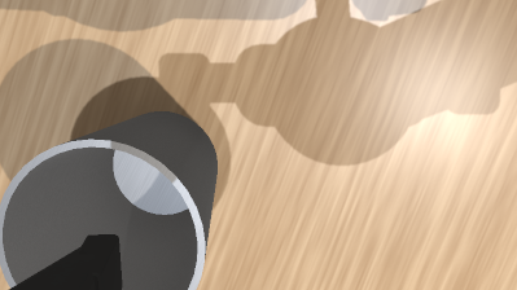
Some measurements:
The approach depth from the fingertips to the surface at <360, 17> is about 18.5 cm.
Along the gripper's pointing direction, the cup lies ahead of the fingertips by 17.3 cm.
To bring the jaws onto the surface at <360, 17> vertically in the wrist view, the gripper should travel 2.7 cm up.
Compared with the jaws, the surface at <360, 17> is off to the right.
